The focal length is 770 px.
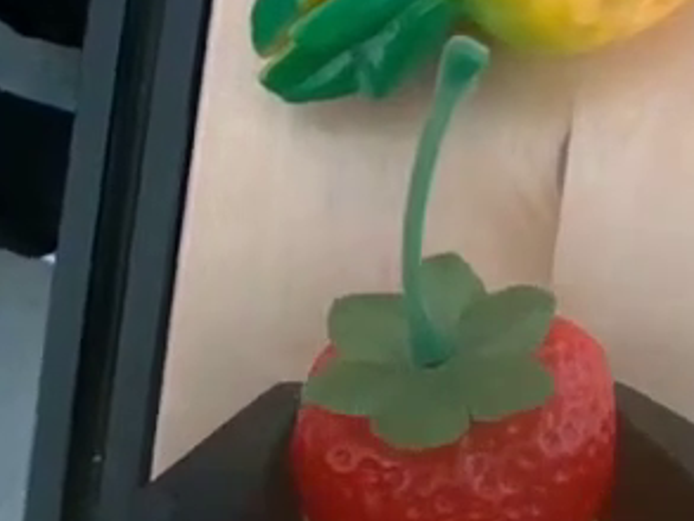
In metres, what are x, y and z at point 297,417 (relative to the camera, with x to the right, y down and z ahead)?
(-0.006, 0.019, 0.092)

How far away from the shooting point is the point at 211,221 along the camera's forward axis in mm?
122

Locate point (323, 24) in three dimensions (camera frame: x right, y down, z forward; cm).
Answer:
(-0.3, -2.9, 9.5)

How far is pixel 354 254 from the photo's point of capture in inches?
4.64

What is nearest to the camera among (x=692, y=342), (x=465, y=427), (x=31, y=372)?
(x=465, y=427)

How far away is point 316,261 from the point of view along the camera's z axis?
0.390 ft

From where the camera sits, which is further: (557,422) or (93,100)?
(93,100)

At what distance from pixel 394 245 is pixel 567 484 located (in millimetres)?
47

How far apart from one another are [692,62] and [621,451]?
0.191 ft

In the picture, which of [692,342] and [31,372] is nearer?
[692,342]

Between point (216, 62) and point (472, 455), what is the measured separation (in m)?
0.075

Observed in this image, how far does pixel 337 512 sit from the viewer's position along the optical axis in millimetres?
84

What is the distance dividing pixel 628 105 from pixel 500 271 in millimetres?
30

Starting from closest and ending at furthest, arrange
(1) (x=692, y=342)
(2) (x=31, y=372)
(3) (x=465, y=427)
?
(3) (x=465, y=427)
(1) (x=692, y=342)
(2) (x=31, y=372)

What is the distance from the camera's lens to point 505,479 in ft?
0.262

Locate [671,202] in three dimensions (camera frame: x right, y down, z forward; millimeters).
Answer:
(47, -8, 110)

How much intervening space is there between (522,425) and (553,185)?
0.045m

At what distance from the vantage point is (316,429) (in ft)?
0.277

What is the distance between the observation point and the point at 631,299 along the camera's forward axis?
0.110 metres

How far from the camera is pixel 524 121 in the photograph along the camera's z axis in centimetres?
11.4

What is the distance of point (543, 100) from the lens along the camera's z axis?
0.372ft

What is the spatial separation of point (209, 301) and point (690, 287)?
7.2 cm

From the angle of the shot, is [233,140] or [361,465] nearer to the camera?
[361,465]
